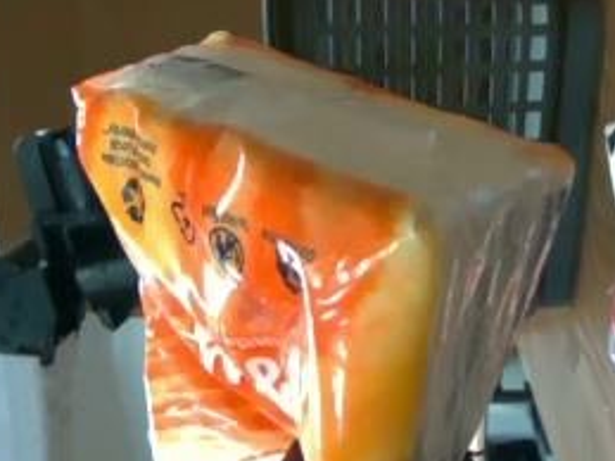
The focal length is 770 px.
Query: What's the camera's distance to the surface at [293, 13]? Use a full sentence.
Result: The range from the camera to the surface at [293, 13] is 61.4 centimeters.
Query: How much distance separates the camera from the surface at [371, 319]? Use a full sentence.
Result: The distance between the lens and the surface at [371, 319] is 6.5 centimeters.
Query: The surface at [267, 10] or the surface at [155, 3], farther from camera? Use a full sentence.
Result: Measured from the camera, the farther of the surface at [267, 10] and the surface at [155, 3] is the surface at [155, 3].
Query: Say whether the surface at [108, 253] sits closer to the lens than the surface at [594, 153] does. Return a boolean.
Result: True
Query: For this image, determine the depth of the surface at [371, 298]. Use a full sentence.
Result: Measured from the camera, the surface at [371, 298] is 6.4 centimeters away.
